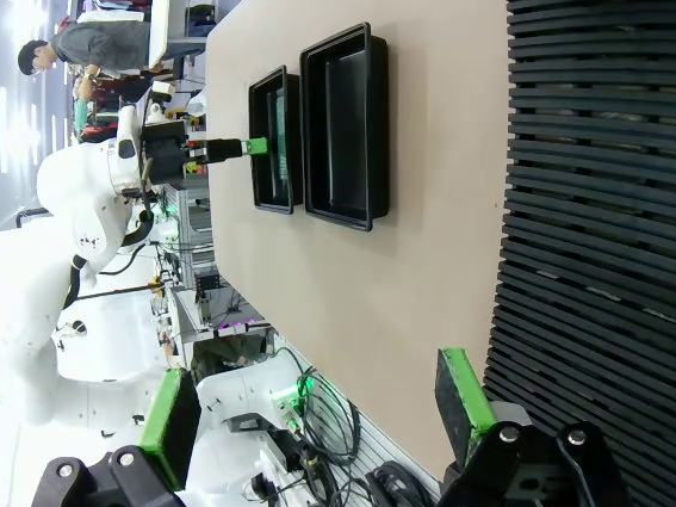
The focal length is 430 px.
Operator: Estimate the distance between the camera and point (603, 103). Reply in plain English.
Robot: From the look of it, point (603, 103) is 18.8 cm from the camera.
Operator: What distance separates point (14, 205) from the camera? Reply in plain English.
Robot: The range from the camera to point (14, 205) is 388.0 cm.
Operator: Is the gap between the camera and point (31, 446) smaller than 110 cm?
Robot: nope
